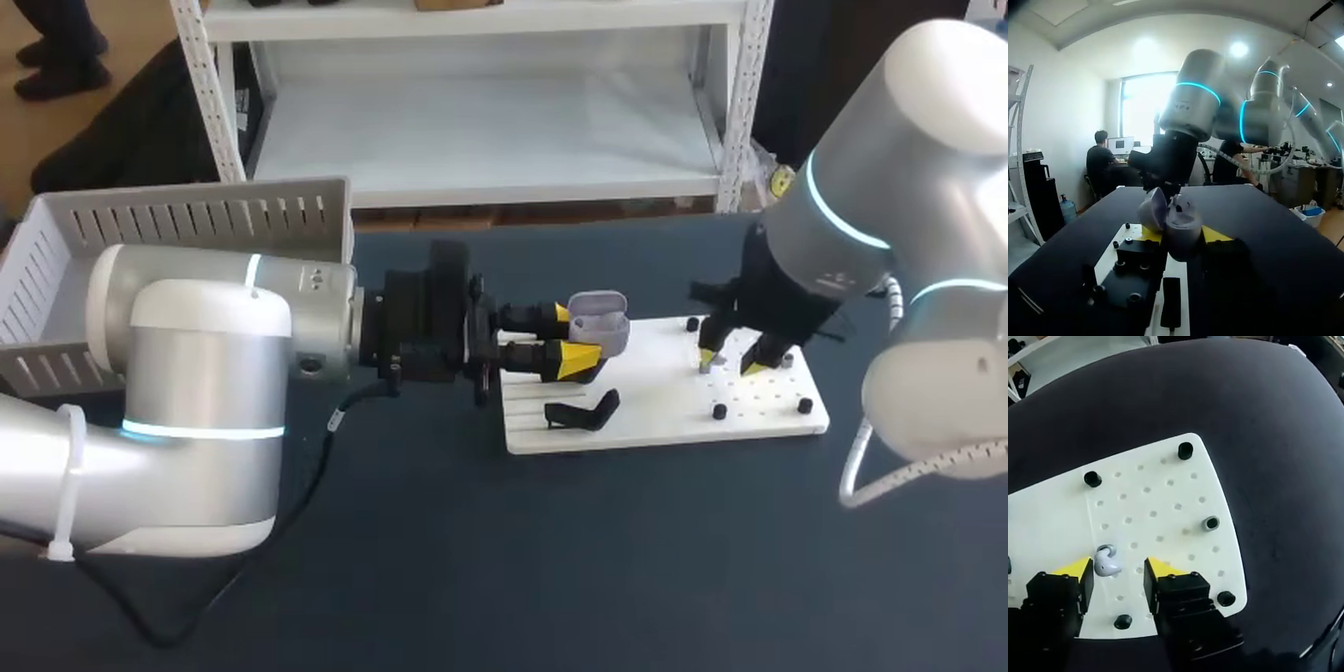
From the camera's viewpoint, the closer of the spot at pixel (1034, 439) and the earbud at (1107, 563) is the earbud at (1107, 563).
Looking through the camera, the spot at pixel (1064, 479) is about 144 millimeters away.
The estimated distance from the earbud at (1107, 563) to the spot at pixel (1064, 479) is 97 millimeters.
